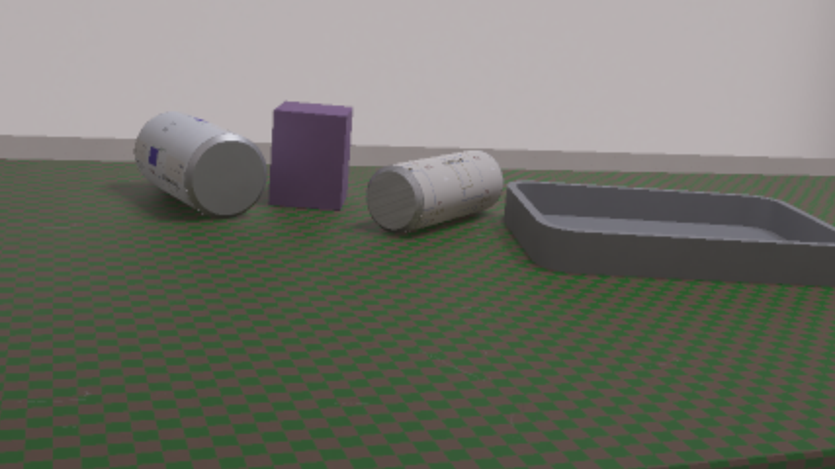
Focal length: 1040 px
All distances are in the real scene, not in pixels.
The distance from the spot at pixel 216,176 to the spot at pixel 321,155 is 10cm.
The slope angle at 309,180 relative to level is 90 deg.
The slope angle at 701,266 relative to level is 90 deg.
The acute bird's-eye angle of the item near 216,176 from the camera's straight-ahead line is 34 deg.
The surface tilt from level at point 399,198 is 90 deg.
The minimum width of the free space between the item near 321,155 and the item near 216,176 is 2cm.
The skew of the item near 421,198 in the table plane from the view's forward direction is 32 deg.
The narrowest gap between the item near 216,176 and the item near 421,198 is 8cm.
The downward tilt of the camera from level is 14 deg.
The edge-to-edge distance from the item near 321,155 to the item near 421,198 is 4cm.
